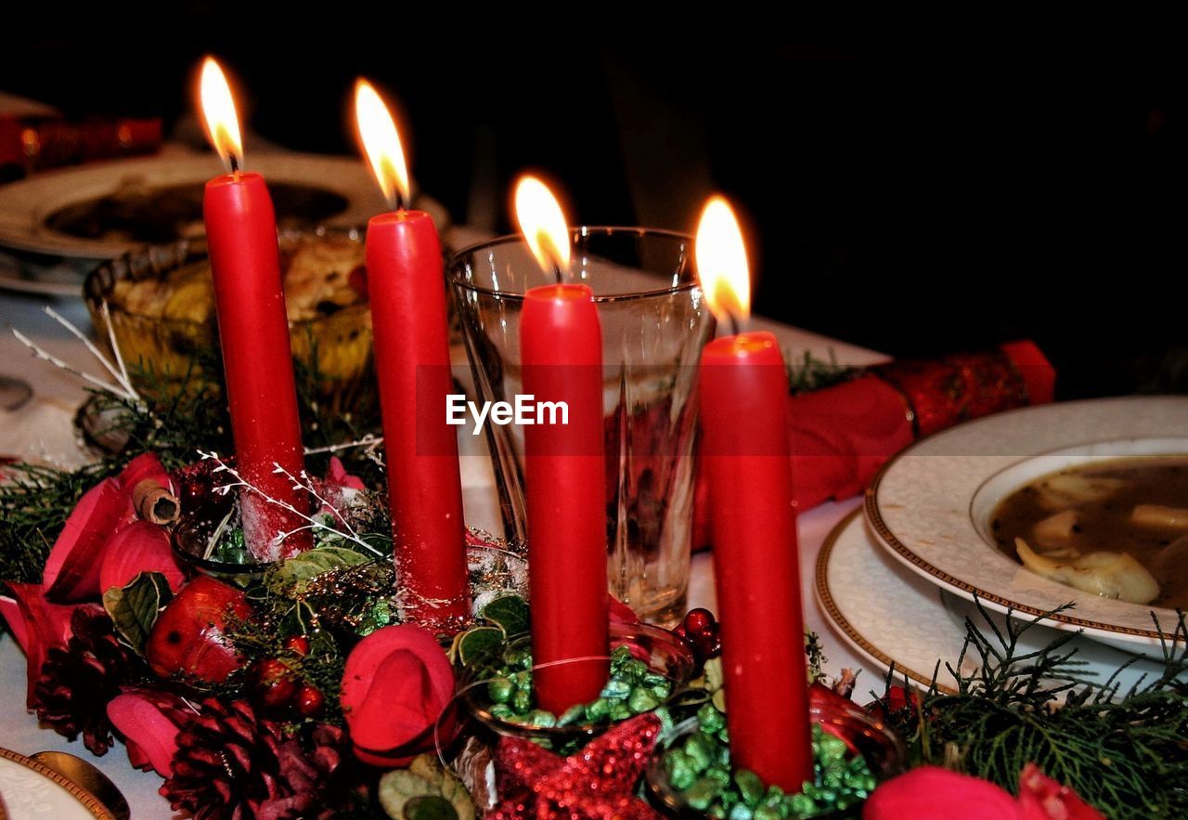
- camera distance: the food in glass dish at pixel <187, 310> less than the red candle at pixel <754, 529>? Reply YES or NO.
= NO
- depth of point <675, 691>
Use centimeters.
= 50.9
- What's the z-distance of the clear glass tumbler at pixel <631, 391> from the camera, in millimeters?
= 621
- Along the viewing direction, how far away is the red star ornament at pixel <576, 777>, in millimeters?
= 492
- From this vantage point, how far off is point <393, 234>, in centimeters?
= 53.1
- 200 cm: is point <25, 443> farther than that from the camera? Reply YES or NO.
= NO
